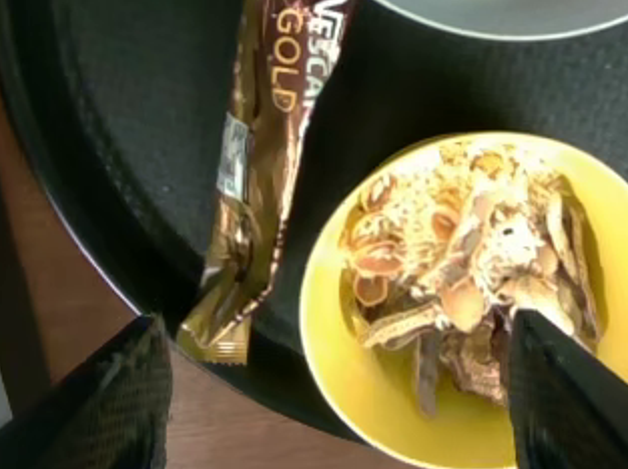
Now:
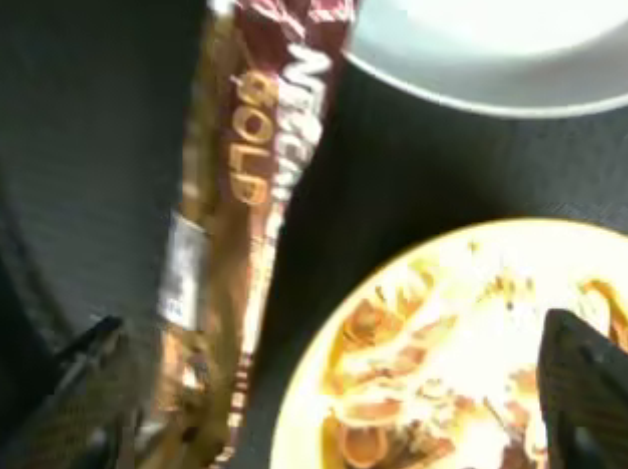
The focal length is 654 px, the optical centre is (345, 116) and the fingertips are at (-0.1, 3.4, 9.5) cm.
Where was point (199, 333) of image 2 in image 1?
[246, 203]
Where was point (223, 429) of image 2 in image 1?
[265, 274]
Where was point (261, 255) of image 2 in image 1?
[293, 150]
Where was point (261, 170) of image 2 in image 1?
[293, 85]
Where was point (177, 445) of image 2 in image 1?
[231, 283]
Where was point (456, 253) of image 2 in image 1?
[448, 151]
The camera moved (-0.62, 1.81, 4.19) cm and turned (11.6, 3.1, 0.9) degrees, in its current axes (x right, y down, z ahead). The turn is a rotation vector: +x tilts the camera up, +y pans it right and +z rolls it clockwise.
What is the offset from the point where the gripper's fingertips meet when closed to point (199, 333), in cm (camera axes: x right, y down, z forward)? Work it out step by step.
Same point in image 1: (246, 203)
Lens distortion: small, but the parallax is too slight for a reliable depth
Estimated depth ~ 16.4 cm
Right of the camera = (x - centre x) * depth / focal length = (199 - 345) * 16.4 / 654 = -3.7 cm
Down from the camera = (y - centre y) * depth / focal length = (333 - 116) * 16.4 / 654 = 5.4 cm
Offset = (right, down, depth) - fingertips = (-3.7, 5.4, 16.4) - (-0.1, 3.4, 9.5) = (-3.6, 2.0, 6.9) cm
Between the fingers? no
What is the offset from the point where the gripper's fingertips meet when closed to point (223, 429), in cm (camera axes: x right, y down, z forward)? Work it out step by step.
Same point in image 1: (265, 274)
Lens distortion: small
Corrected for the turn = (265, 274) rotated by (-11.6, -3.1, -0.9) degrees = (225, 427)
Parallax in x = 225 - 223 = 2 px, too small to triangulate
Estimated depth ~ 16.3 cm
Right of the camera = (x - centre x) * depth / focal length = (223 - 345) * 16.3 / 654 = -3.0 cm
Down from the camera = (y - centre y) * depth / focal length = (429 - 116) * 16.3 / 654 = 7.8 cm
Offset = (right, down, depth) - fingertips = (-3.0, 7.8, 16.3) - (-0.1, 3.4, 9.5) = (-2.9, 4.4, 6.8) cm
Between the fingers? no
